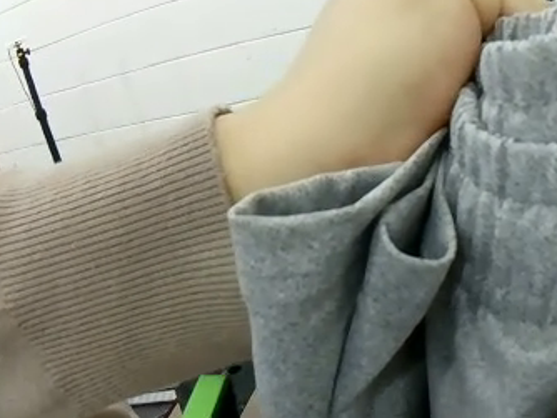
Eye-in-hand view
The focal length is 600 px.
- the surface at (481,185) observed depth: 4.5 inches
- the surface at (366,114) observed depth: 6.1 inches
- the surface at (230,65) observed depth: 74.3 inches
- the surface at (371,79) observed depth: 6.1 inches
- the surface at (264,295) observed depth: 4.6 inches
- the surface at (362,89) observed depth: 6.1 inches
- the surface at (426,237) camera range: 4.9 inches
